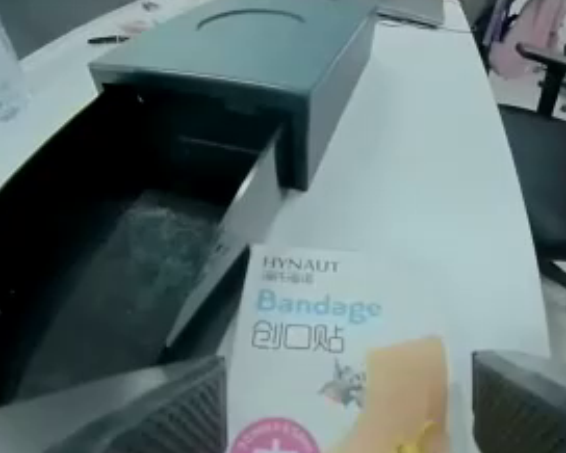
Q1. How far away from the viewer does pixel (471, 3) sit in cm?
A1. About 81.6 centimeters

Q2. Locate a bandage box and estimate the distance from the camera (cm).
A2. (327, 348), 11.2 centimeters

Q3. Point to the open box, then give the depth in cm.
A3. (98, 285), 16.4 centimeters

